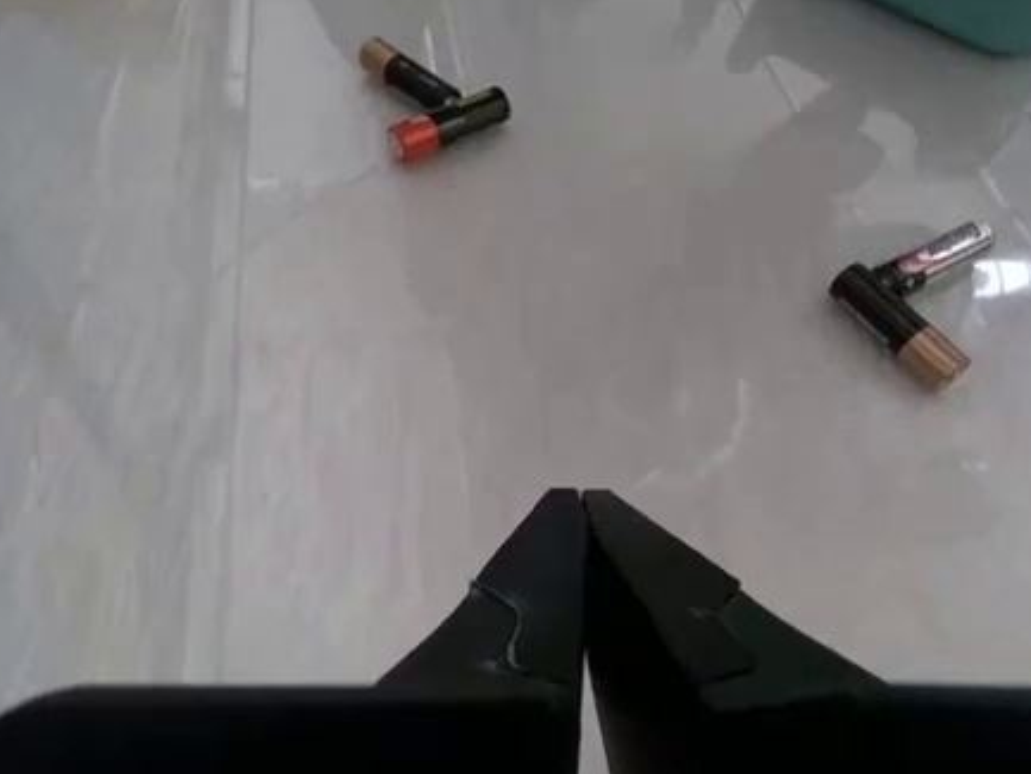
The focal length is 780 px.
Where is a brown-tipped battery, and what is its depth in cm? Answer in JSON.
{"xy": [936, 363], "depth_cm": 23.9}
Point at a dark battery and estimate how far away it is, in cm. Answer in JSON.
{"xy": [425, 134], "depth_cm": 28.8}
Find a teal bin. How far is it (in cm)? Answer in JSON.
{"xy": [1001, 3], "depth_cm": 32.7}
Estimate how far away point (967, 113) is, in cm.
33.0
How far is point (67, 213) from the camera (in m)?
0.27
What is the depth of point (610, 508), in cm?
9.9
